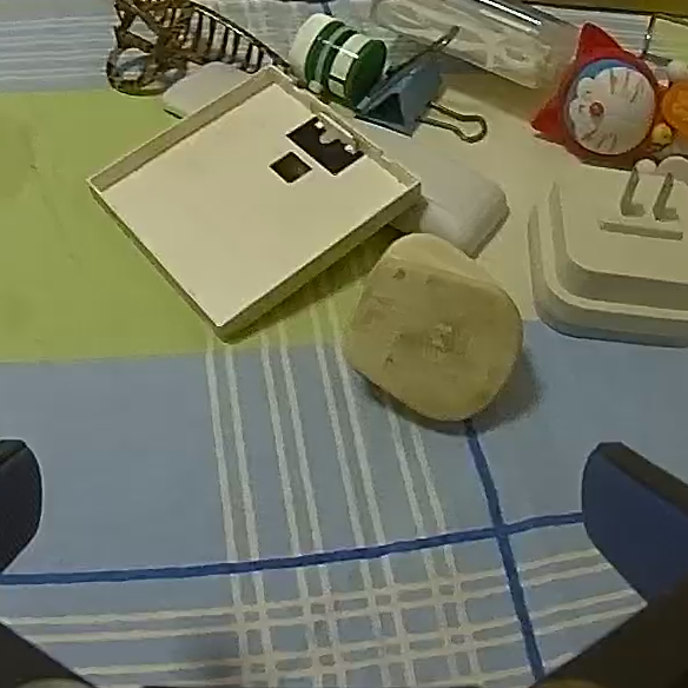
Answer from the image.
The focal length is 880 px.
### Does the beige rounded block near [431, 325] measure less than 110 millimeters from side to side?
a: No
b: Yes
b: Yes

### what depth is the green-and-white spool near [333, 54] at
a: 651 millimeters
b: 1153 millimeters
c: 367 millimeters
c: 367 millimeters

